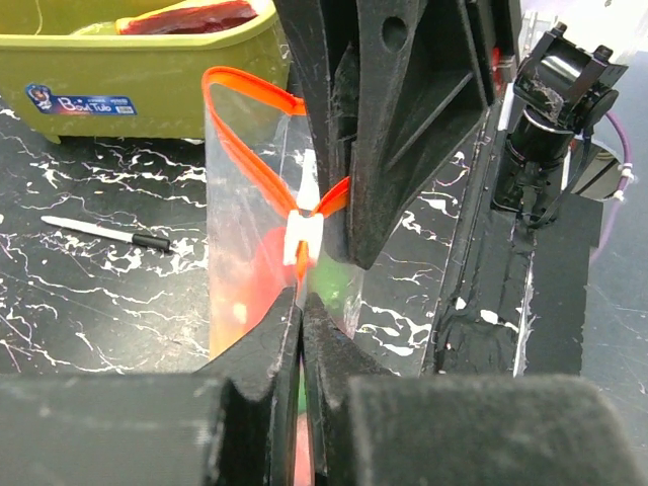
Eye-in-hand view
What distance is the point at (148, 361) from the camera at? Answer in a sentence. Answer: Looking through the camera, the point at (148, 361) is about 40cm away.
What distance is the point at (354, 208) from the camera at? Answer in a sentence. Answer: Looking through the camera, the point at (354, 208) is about 15cm away.
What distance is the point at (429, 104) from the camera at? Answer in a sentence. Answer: Looking through the camera, the point at (429, 104) is about 15cm away.
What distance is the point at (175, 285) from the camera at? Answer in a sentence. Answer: Looking through the camera, the point at (175, 285) is about 45cm away.
